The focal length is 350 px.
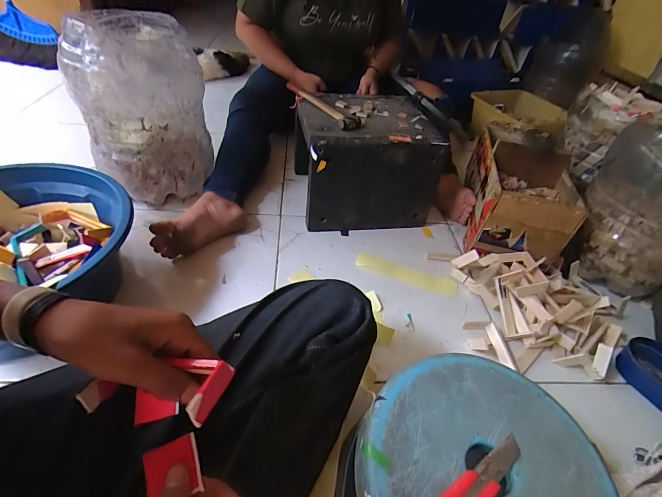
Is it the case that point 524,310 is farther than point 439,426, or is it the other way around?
point 524,310

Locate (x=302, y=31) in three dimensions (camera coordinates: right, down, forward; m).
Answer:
(-0.086, -0.658, 1.077)

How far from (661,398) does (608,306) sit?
0.166 meters

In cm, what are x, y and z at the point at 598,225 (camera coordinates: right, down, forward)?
(52.1, -4.5, 68.8)

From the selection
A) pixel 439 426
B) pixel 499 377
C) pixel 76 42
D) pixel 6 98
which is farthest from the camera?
pixel 6 98

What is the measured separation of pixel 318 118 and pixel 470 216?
0.393 m

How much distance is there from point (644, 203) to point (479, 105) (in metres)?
0.655

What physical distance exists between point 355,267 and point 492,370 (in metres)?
0.355

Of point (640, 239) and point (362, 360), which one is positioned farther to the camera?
point (640, 239)

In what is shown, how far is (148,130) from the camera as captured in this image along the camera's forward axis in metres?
0.672

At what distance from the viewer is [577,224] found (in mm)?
646

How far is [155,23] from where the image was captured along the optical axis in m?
0.712

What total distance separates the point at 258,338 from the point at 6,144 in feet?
6.292

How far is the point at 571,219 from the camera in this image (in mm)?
641

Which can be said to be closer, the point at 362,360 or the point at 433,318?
the point at 362,360

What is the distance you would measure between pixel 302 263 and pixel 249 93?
566 mm

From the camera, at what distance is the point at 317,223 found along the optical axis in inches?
29.83

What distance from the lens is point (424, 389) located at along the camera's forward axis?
36.2 cm

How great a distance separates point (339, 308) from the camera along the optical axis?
405 mm

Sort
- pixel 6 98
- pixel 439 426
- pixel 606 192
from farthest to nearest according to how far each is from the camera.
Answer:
1. pixel 6 98
2. pixel 606 192
3. pixel 439 426

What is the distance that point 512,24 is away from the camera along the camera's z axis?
1263 mm

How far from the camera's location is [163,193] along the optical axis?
30.24 inches

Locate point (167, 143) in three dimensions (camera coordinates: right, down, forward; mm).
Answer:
(-325, -208, 705)
